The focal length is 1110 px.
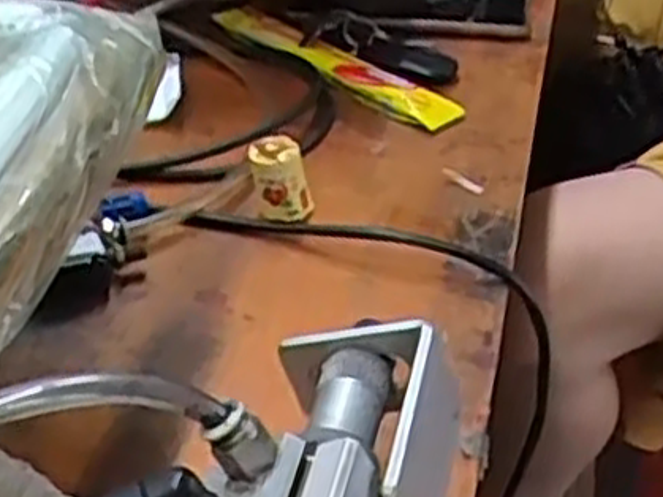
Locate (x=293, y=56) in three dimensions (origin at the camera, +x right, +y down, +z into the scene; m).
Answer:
(-0.025, -0.124, 0.713)

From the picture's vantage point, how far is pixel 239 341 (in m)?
0.49

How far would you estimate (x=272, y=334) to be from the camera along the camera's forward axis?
0.50m

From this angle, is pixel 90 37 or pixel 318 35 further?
pixel 318 35

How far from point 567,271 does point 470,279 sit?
0.741 ft

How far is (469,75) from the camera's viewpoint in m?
0.70

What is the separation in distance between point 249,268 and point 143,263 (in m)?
0.05

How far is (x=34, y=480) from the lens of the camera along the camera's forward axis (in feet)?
1.19

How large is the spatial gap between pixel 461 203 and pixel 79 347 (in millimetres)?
217

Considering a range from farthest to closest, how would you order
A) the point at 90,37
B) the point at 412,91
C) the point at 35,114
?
1. the point at 412,91
2. the point at 90,37
3. the point at 35,114

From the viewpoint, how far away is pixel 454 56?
722mm

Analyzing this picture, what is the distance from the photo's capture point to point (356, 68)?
69.6 centimetres

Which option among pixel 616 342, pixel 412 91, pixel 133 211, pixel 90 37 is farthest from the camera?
pixel 616 342

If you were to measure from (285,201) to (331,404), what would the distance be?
0.22 metres

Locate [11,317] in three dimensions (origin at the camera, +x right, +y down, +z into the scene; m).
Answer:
(-0.087, 0.019, 0.301)

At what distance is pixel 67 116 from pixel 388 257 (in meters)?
0.22

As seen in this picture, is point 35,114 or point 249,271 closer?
point 35,114

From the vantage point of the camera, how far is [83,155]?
34.4 centimetres

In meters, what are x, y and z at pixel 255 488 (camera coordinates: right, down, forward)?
(-0.020, 0.064, 0.296)

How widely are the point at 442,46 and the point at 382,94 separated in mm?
79

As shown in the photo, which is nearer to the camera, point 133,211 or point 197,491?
point 197,491

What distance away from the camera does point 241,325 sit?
499 mm

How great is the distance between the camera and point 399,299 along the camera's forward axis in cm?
52.1
